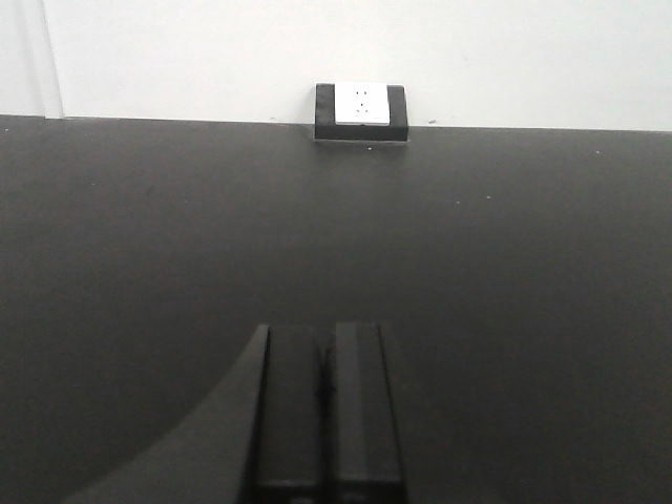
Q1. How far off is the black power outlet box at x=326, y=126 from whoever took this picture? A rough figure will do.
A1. The depth is 0.80 metres.

